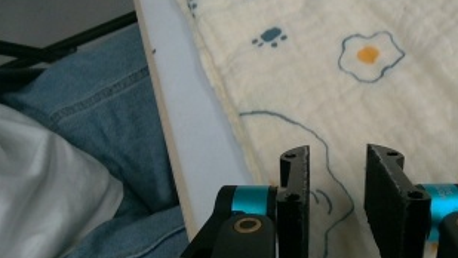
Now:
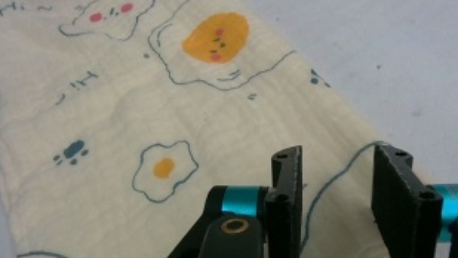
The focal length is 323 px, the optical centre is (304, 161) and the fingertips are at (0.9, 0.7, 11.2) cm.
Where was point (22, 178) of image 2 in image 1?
[228, 55]
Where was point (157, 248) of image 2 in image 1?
[376, 119]
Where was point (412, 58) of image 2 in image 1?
out of view
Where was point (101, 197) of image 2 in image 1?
[309, 75]
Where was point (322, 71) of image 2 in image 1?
out of view
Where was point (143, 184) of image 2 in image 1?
[349, 66]
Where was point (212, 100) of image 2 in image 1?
out of view
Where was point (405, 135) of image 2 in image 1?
out of view
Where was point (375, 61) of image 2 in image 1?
out of view
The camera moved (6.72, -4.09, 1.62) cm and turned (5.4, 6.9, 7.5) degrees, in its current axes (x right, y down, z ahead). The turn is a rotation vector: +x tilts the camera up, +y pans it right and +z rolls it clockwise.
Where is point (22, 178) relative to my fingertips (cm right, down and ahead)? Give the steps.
Same point in image 1: (228, 55)
Lens distortion: small
With the camera's turn undone = (228, 55) rotated by (-5.4, -6.9, -7.5) degrees = (176, 98)
Shift in x = 176 - 22 = 154 px
Pixels from centre = 176 - 304 = -128 px
Depth = (focal length · move right - pixels from centre · move ahead) / shift = (323 · 6.72 - (-128) · 1.62) / 154 = (2170.56 - (-207.36)) / 154 = 2377.92 / 154 = 15.4 cm
Right of the camera ≈ -13.6 cm
Down from the camera ≈ 0.8 cm
Offset = (right, down, depth) - fingertips = (-13.6, 0.8, 15.4) - (0.9, 0.7, 11.2) = (-14.5, 0.1, 4.2) cm
Is that point where the fingertips would close? no
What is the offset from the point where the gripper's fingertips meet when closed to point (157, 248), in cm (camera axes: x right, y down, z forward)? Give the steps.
Same point in image 1: (376, 119)
Lens distortion: small
With the camera's turn undone = (376, 119) rotated by (-5.4, -6.9, -7.5) degrees = (332, 144)
Shift in x = 332 - 157 = 175 px
Pixels from centre = 332 - 304 = 28 px
Depth = (focal length · move right - pixels from centre · move ahead) / shift = (323 · 6.72 - 28 · 1.62) / 175 = (2170.56 - 45.36) / 175 = 2125.2 / 175 = 12.1 cm
Right of the camera = (x - centre x) · depth / focal length = (157 - 304) · 12.1 / 323 = -5.5 cm
Down from the camera = (y - centre y) · depth / focal length = (248 - 161) · 12.1 / 323 = 3.3 cm
Offset = (right, down, depth) - fingertips = (-5.5, 3.3, 12.1) - (0.9, 0.7, 11.2) = (-6.4, 2.6, 0.9) cm
Is that point where the fingertips would close? no
